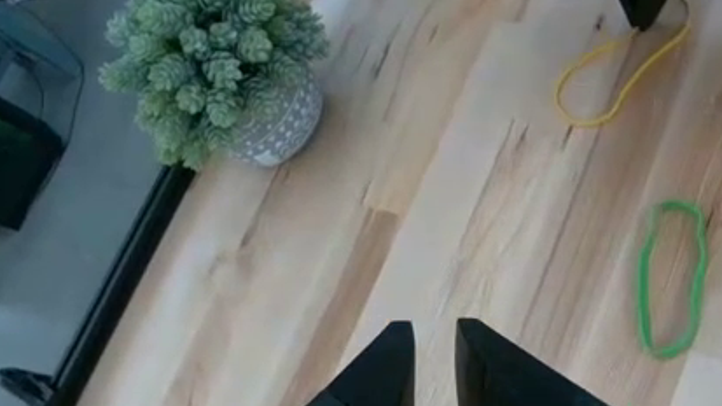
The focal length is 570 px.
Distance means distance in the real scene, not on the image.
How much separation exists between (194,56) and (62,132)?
103.70 inches

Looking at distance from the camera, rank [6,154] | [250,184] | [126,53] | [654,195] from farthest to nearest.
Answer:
[6,154] → [250,184] → [126,53] → [654,195]

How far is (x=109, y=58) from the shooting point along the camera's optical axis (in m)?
2.71

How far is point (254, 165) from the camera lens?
1.524 ft

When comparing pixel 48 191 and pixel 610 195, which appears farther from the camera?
pixel 48 191

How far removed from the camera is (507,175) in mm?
333

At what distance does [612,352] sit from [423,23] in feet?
0.90

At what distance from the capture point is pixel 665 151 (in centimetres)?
28.8

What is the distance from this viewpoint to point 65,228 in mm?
2295

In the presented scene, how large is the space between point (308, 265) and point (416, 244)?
8.3 centimetres

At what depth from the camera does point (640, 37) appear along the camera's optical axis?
0.32 metres

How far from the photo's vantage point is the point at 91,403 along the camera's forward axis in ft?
1.47

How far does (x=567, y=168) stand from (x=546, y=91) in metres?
0.06

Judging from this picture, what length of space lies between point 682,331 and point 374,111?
0.25 metres

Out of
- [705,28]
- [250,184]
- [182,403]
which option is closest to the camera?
[705,28]

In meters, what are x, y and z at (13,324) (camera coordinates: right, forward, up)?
(-1.343, 2.205, -0.472)

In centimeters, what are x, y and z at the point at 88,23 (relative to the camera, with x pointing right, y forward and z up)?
(-137.6, 299.1, 90.1)

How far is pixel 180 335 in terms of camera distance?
1.401 ft

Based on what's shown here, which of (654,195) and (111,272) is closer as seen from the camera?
(654,195)

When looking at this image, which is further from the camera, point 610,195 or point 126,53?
point 126,53

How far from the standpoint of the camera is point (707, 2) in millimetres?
311

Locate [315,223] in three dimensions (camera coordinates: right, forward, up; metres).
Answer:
(-0.031, 0.400, -0.015)

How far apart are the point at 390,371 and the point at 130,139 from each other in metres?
2.44
